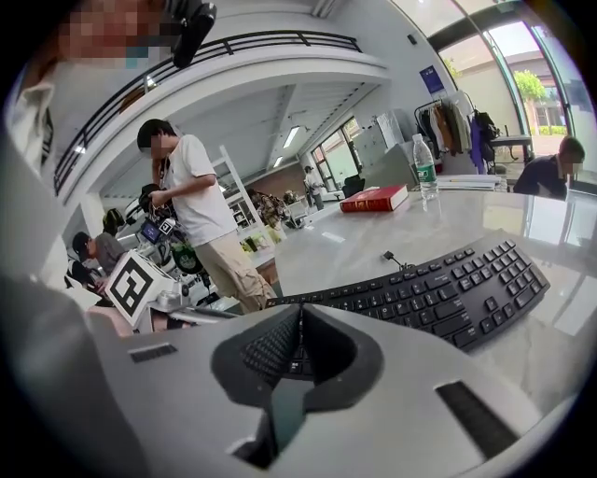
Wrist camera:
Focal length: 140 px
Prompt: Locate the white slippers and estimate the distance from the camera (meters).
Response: not found

